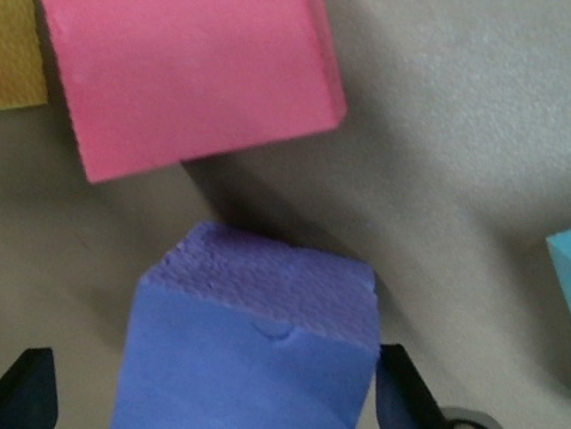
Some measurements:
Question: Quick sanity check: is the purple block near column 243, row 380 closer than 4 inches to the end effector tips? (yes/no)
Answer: yes

